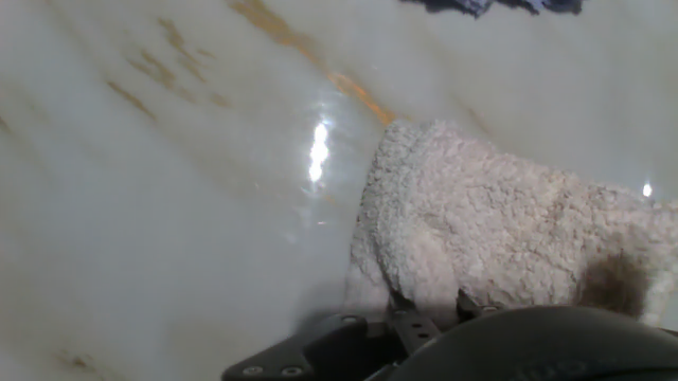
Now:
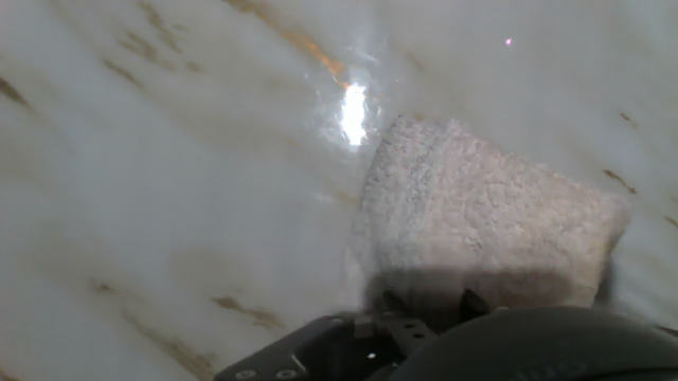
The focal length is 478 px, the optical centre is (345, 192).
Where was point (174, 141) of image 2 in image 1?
[185, 184]
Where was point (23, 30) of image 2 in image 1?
[11, 36]
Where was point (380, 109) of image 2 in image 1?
hidden
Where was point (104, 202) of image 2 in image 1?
[89, 253]
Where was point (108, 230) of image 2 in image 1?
[90, 288]
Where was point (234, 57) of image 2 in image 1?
[266, 92]
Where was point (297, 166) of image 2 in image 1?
[331, 224]
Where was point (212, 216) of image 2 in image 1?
[223, 278]
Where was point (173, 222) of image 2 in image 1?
[174, 283]
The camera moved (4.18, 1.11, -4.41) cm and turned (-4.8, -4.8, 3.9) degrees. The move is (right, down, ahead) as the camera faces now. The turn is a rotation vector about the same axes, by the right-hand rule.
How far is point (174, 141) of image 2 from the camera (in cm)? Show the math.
Match in image 1: (185, 184)
Lens distortion: small
Without the rotation = (185, 184) rotated by (4.8, 4.8, -3.9) degrees = (226, 154)
Shift in x = 226 - 174 = 52 px
Pixels from centre = 226 - 345 = -119 px
Depth = (focal length * move right - pixels from centre * move ahead) / shift = (478 * 4.18 - (-119) * (-4.41)) / 52 = (1998.04 - 524.79) / 52 = 1473.25 / 52 = 28.3 cm
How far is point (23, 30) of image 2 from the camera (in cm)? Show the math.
Match in image 1: (11, 36)
Lens distortion: small
Without the rotation = (11, 36) rotated by (4.8, 4.8, -3.9) degrees = (48, 22)
Shift in x = 48 - 23 = 25 px
Pixels from centre = 48 - 345 = -297 px
Depth = (focal length * move right - pixels from centre * move ahead) / shift = (478 * 4.18 - (-297) * (-4.41)) / 25 = (1998.04 - 1309.77) / 25 = 688.27 / 25 = 27.5 cm
